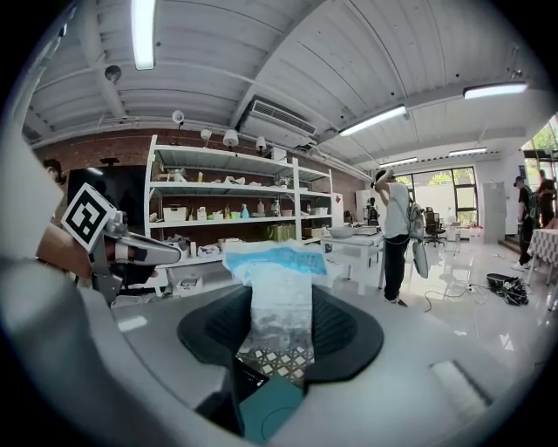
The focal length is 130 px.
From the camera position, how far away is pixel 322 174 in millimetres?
2469

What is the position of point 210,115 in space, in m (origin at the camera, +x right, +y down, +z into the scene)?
(-1.265, -1.844, 1.797)

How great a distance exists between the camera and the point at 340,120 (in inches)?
83.16

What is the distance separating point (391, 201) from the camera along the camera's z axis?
1.102 meters

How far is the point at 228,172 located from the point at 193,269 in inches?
64.77

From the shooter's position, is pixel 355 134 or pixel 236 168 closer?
pixel 236 168

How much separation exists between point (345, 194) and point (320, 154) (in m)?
1.857

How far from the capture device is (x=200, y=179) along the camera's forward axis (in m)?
1.568

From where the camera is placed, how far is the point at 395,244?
3.410 feet

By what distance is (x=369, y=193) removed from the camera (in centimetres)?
435.3

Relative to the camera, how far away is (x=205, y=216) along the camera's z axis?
1366 millimetres

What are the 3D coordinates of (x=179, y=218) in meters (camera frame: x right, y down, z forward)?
(-1.086, -0.007, 1.180)

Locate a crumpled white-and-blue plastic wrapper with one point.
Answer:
(279, 292)

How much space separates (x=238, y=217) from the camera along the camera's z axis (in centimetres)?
164.0

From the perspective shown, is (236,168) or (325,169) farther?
(325,169)

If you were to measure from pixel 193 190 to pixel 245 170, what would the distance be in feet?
3.140

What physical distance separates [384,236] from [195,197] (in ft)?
8.287

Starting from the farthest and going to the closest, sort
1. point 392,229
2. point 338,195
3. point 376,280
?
point 338,195
point 376,280
point 392,229
